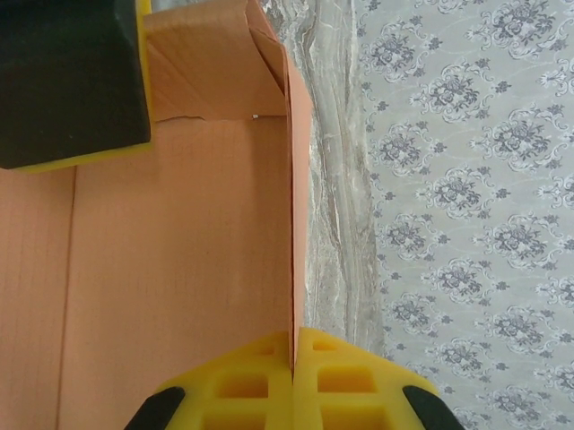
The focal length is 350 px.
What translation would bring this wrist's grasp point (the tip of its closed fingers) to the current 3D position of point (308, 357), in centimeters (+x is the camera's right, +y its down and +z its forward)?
(0.3, -0.5, -1.8)

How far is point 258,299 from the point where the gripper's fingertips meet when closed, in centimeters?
3.7

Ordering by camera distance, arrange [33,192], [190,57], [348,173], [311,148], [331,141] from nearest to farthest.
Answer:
[190,57]
[33,192]
[311,148]
[331,141]
[348,173]

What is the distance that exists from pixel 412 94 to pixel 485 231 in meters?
0.186

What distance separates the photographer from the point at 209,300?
0.428 ft

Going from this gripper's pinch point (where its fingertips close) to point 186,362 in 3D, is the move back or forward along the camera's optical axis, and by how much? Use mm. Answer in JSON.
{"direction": "forward", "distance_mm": 37}

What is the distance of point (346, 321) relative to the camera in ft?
1.263

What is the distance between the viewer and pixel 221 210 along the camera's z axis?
131 millimetres

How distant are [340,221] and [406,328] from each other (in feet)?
0.791

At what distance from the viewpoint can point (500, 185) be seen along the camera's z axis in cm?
39.6

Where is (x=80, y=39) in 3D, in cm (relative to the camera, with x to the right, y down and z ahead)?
(-3.3, -2.8, 5.4)

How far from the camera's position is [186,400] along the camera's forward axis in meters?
0.060

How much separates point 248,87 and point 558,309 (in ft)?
1.521

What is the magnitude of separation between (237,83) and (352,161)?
0.303 m

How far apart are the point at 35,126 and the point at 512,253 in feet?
1.534

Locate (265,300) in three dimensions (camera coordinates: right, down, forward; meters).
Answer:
(-0.008, 0.031, 0.127)

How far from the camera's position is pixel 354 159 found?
0.398 m

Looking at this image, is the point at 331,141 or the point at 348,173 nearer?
the point at 331,141

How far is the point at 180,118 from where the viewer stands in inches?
5.18

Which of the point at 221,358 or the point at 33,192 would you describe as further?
the point at 33,192

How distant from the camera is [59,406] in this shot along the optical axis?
138 mm

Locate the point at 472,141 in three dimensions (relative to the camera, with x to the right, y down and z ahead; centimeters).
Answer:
(21.0, -8.4, 39.7)

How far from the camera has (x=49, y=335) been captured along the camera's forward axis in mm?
134

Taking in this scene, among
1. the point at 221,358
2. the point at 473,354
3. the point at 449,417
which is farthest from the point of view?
the point at 473,354

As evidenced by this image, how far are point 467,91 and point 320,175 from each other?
20.4 centimetres

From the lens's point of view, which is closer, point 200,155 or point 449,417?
point 449,417

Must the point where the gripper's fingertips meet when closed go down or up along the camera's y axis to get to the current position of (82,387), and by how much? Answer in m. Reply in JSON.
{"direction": "down", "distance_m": 0.033}
